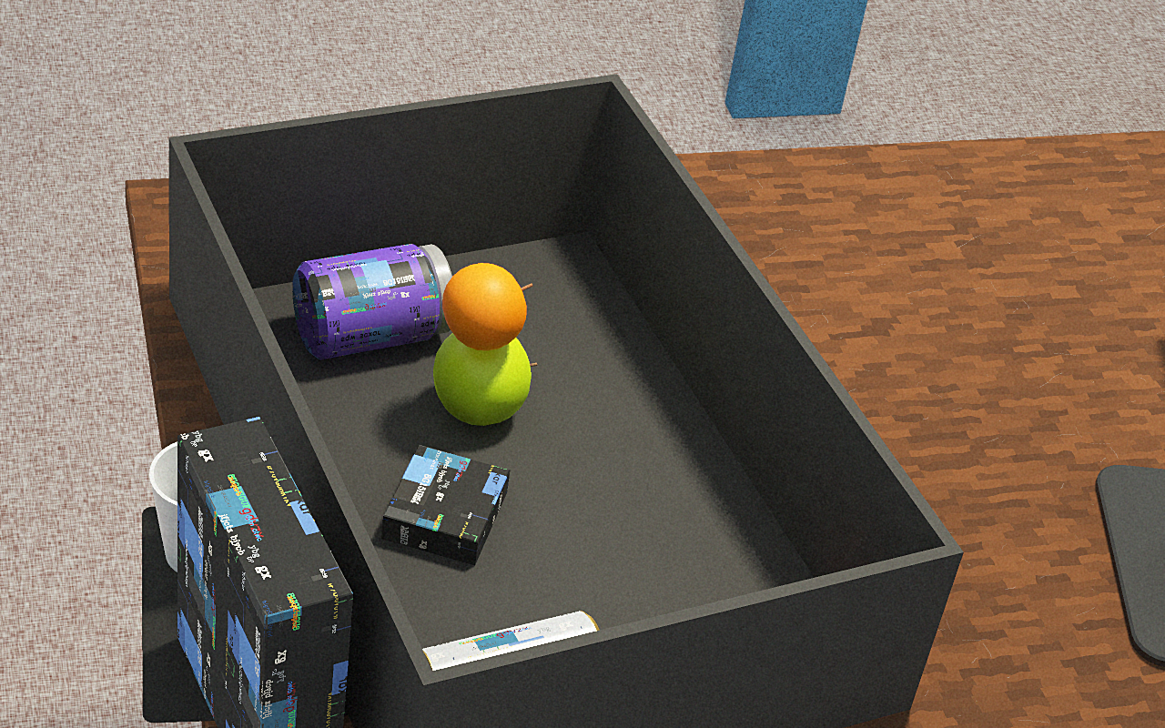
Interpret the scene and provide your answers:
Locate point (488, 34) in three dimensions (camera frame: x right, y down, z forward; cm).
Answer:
(-16.9, -59.2, 393.2)

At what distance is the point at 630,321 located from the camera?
6.330 ft

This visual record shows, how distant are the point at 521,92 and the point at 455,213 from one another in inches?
5.13

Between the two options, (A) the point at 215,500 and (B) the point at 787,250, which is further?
(B) the point at 787,250

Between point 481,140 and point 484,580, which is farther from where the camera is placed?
point 481,140

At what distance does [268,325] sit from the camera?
161.4 centimetres

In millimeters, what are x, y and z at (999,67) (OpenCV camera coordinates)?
(772, -548, 4054)

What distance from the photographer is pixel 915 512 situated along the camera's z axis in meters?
1.557

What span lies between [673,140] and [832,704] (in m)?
2.256

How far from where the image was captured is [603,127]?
1.942 metres

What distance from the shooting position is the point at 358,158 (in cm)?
185.3

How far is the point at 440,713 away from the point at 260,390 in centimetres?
34.4

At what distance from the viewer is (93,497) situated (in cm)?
296.2

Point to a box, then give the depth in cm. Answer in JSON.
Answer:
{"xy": [257, 586], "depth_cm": 137.3}

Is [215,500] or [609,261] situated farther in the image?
[609,261]

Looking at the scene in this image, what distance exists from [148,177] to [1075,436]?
199.2 centimetres

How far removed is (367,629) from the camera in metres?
1.477

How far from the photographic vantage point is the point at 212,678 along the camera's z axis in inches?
60.04
